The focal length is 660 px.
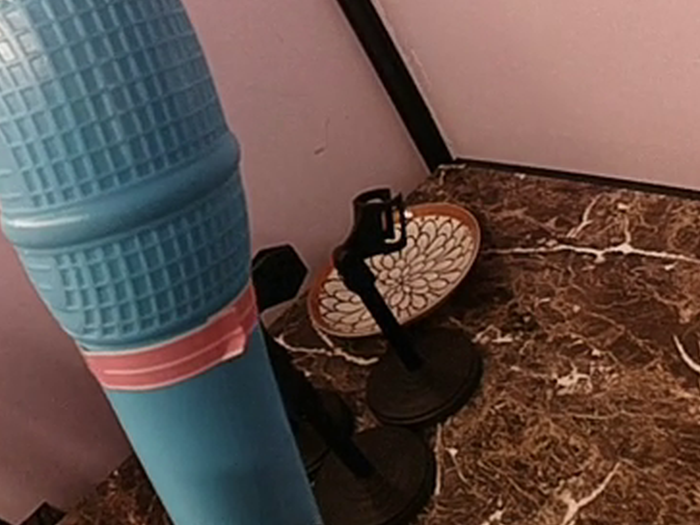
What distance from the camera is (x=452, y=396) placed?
55.4cm

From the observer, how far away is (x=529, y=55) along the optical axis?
69.1 cm

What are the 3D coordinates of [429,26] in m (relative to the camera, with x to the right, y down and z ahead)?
(0.098, -0.294, 0.785)

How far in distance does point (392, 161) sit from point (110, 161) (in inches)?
33.99

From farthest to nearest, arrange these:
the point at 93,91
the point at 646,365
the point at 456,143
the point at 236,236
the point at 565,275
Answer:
the point at 456,143 > the point at 565,275 > the point at 646,365 > the point at 236,236 > the point at 93,91

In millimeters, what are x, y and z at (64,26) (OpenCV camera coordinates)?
(-41, -33, 85)

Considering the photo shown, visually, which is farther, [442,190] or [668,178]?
[442,190]

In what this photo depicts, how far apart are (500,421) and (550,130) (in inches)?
15.15

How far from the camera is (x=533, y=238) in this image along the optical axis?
68.8cm

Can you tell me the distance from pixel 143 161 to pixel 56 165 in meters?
0.01

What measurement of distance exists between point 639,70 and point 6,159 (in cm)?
62.4

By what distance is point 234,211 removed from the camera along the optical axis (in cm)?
10.6

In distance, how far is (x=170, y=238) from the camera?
98 mm

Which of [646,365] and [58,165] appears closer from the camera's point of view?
[58,165]

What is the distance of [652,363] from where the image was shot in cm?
48.5

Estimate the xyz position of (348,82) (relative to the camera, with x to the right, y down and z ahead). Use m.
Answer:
(-0.003, -0.243, 0.873)

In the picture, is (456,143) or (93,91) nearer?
(93,91)

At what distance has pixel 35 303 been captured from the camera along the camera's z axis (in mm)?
697

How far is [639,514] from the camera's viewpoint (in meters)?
0.40

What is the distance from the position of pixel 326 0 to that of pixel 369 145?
208mm

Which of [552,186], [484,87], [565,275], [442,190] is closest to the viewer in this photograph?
[565,275]

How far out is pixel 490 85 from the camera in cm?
78.0

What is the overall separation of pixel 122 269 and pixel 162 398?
1.09 inches
